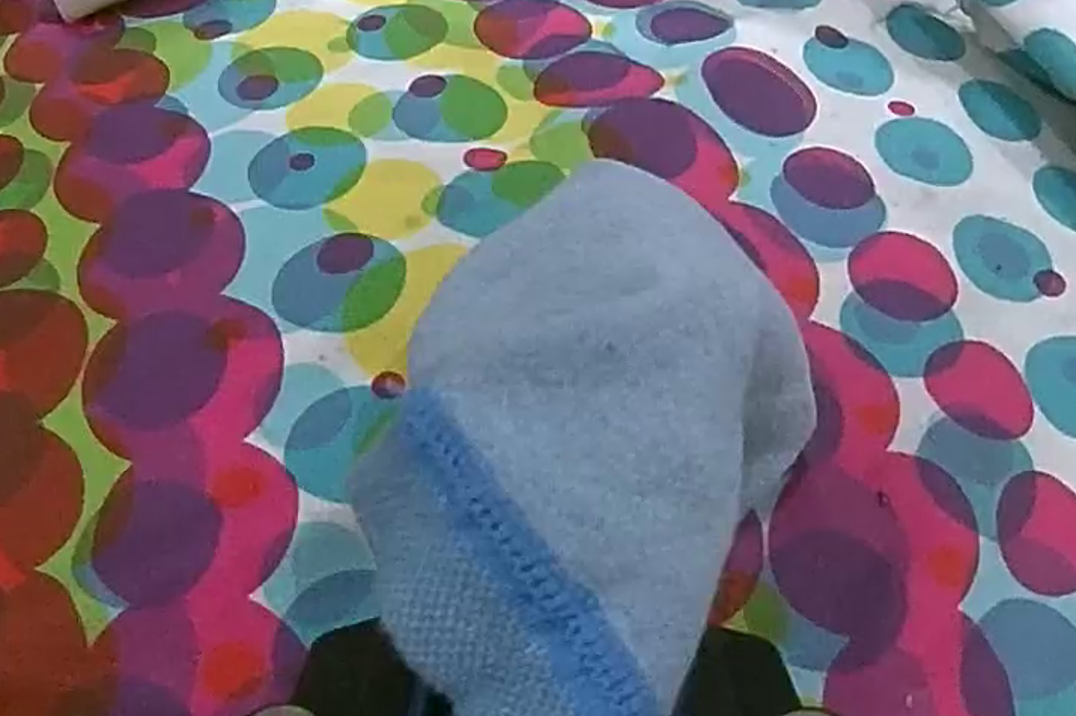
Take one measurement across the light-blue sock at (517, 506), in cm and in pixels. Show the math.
Physical size ≈ 3.8 cm
Opposite edges: (379, 438), (712, 602)
Apparent size = √((712 - 379)² + (602 - 438)²) = 371 px
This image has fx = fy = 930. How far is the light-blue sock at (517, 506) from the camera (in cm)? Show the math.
Distance from the camera = focal length · physical size / apparent size = 930 · 3.8 / 371 = 9.5 cm
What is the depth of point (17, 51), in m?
0.212
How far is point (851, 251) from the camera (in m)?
0.176
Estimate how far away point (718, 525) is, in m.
0.090
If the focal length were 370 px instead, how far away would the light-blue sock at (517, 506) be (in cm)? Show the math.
Distance from the camera = focal length · physical size / apparent size = 370 · 3.8 / 371 = 3.8 cm
